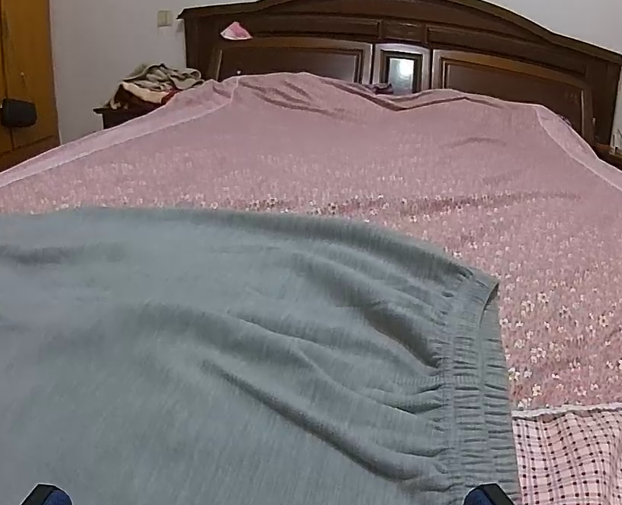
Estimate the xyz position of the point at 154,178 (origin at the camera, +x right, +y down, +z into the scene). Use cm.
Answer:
(-26.5, -13.5, 78.8)

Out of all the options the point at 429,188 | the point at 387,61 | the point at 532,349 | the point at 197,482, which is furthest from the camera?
the point at 387,61

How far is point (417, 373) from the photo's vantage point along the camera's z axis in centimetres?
29.9

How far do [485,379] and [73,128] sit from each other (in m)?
2.894

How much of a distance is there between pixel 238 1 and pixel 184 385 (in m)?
2.457

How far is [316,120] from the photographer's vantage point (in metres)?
1.396

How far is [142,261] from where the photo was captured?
1.395 ft

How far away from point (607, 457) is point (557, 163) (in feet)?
3.564

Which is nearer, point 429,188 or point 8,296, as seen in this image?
point 8,296

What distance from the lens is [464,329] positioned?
0.334 m

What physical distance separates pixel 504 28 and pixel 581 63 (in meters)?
0.431

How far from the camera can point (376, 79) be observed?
88.06 inches

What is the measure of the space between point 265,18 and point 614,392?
7.846 feet

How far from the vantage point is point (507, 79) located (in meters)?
2.100

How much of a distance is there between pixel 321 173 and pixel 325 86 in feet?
4.127

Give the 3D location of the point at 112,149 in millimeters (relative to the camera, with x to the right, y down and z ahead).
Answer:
(-471, -268, 1072)

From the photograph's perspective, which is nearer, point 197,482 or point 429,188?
point 197,482

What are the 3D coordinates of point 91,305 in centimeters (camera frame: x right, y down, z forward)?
(-17.1, 3.7, 34.3)

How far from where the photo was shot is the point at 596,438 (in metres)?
0.228

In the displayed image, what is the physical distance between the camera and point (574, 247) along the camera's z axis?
539 mm

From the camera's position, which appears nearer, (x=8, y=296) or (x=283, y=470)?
(x=283, y=470)

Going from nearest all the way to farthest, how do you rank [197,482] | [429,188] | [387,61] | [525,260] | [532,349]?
[197,482] → [532,349] → [525,260] → [429,188] → [387,61]

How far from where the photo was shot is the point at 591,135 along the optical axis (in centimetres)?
207.8
